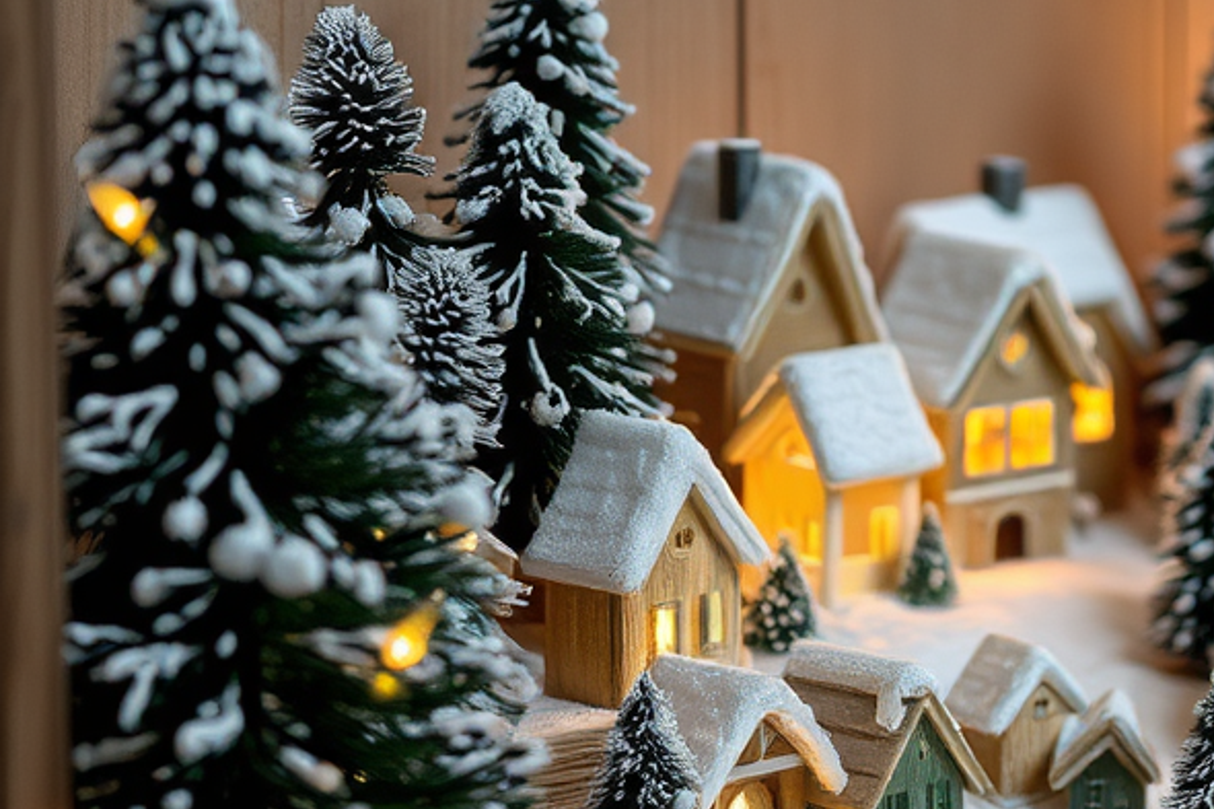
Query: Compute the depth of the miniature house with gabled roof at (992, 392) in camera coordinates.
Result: about 4 ft
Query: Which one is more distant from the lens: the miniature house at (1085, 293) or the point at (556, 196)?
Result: the miniature house at (1085, 293)
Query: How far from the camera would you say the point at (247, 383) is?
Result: about 3 ft
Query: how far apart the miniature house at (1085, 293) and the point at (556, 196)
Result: about 1 ft
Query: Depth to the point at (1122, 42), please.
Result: about 5 ft
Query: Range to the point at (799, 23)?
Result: about 5 ft
